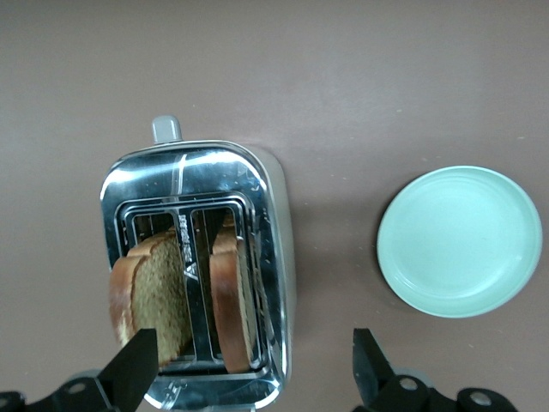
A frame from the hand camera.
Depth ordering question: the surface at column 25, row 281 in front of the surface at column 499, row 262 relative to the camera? nope
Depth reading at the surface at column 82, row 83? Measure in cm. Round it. 45 centimetres
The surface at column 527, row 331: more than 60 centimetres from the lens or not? nope
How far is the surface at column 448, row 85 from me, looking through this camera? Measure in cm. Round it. 42 centimetres
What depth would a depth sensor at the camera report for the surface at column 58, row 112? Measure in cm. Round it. 46 centimetres
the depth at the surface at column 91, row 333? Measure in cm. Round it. 51 centimetres
